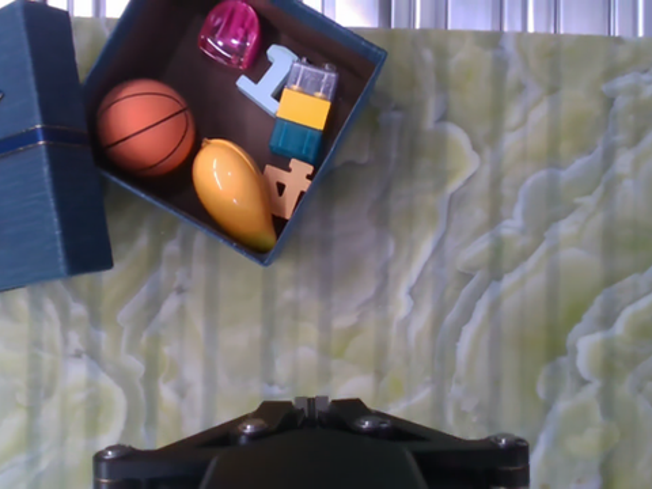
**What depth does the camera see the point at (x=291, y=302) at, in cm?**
43.2 cm, roughly.

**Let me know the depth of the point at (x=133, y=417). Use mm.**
Roughly 429 mm from the viewpoint.

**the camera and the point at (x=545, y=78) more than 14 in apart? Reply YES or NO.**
YES

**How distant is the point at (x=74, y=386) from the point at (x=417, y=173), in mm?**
Straight line: 282 mm.

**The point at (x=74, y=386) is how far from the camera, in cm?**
The depth is 42.8 cm.

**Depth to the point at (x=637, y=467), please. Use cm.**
Its depth is about 43.9 cm.

